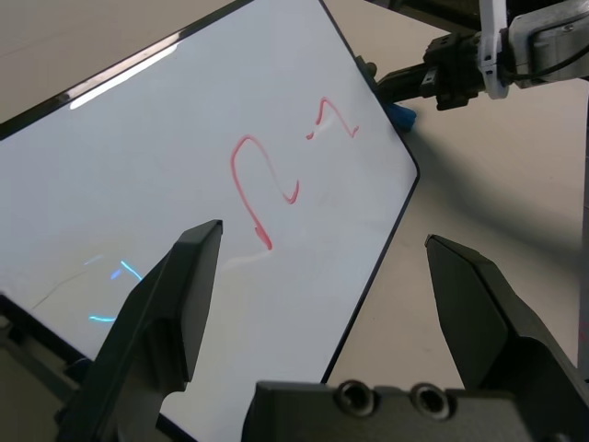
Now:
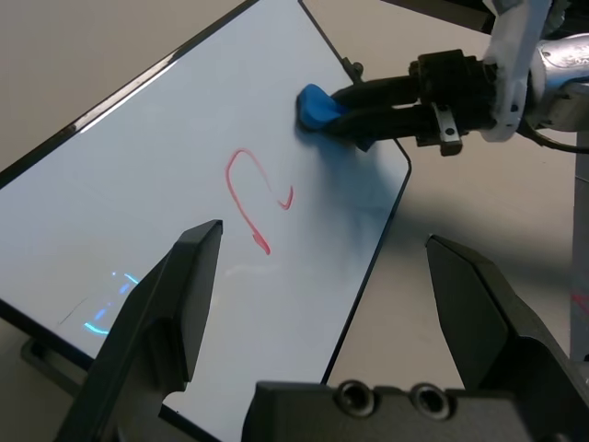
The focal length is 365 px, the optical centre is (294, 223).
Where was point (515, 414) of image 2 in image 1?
on the gripper
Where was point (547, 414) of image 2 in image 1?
on the gripper
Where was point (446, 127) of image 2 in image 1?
moved
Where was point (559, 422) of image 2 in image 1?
on the gripper
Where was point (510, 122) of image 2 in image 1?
moved
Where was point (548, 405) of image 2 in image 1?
on the gripper
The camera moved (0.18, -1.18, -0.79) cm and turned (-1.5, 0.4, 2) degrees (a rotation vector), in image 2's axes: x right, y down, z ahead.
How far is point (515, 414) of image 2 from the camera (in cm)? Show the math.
Match in image 1: it moves with the camera, so can't triangulate
Depth ≈ 5.9 cm
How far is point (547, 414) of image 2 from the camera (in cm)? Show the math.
Match in image 1: it moves with the camera, so can't triangulate
Depth ≈ 7.3 cm
